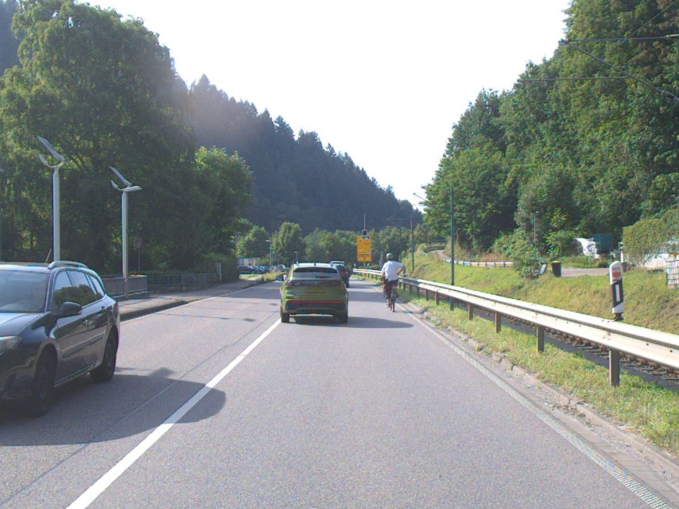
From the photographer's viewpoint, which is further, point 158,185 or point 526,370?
point 158,185

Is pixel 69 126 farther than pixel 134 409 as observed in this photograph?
Yes

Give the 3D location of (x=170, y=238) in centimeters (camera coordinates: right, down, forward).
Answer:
(-896, -79, 4983)

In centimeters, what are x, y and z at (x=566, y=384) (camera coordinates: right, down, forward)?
(273, 149, 1110)

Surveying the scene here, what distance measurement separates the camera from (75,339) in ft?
34.4

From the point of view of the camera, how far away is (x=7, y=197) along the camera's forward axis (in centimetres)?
4691

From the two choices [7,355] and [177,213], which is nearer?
[7,355]

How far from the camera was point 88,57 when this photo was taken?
48985 mm

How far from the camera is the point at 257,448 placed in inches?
302

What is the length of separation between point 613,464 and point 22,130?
155 ft

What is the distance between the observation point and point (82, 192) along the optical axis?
47829 millimetres

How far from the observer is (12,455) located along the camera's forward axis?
7.39 meters

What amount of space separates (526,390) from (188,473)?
566 centimetres

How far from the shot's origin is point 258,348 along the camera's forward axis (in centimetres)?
1668

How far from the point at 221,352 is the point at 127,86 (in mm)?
40900

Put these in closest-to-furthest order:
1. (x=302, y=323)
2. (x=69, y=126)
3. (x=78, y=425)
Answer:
(x=78, y=425) < (x=302, y=323) < (x=69, y=126)

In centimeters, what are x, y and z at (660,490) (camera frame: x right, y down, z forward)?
(223, 156, 639)

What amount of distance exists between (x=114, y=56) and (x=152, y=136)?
4542mm

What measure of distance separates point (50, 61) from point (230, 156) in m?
24.7

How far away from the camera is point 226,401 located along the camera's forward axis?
33.9 ft

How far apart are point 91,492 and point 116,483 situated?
29 cm

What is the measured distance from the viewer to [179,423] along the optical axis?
29.4 ft

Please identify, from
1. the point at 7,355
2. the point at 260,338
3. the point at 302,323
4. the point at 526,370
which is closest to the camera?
the point at 7,355
